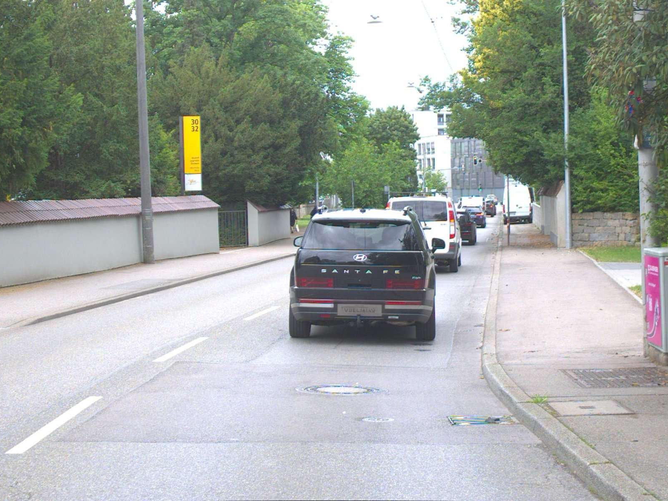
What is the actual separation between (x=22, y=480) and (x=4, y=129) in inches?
815

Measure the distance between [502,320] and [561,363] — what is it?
657 cm

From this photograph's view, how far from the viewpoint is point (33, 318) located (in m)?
23.3

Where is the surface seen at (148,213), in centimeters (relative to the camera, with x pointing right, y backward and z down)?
(-534, -4111, -104)

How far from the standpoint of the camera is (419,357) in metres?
17.0

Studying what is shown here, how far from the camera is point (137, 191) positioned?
4277cm

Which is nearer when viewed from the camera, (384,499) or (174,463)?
(384,499)

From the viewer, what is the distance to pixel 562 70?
152 ft

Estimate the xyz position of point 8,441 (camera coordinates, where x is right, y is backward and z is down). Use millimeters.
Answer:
(-2383, -10472, 1389)

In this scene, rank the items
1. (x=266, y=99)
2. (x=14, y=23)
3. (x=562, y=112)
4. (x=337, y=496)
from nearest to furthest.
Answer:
1. (x=337, y=496)
2. (x=14, y=23)
3. (x=562, y=112)
4. (x=266, y=99)

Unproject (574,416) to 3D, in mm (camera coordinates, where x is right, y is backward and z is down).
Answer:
(1816, -10810, 1244)

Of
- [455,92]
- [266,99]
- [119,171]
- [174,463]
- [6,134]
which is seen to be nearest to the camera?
[174,463]

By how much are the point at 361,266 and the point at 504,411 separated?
546 cm

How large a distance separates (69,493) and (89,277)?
27.4 m

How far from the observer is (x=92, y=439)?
1043 cm

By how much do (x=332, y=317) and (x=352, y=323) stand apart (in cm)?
30

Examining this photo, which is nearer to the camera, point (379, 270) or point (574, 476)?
point (574, 476)

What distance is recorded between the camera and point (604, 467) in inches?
343

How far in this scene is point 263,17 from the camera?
71.6 m

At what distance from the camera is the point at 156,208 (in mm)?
41682

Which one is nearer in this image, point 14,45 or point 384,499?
point 384,499

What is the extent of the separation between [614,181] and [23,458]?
37968mm

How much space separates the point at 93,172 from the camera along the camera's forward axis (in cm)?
4314
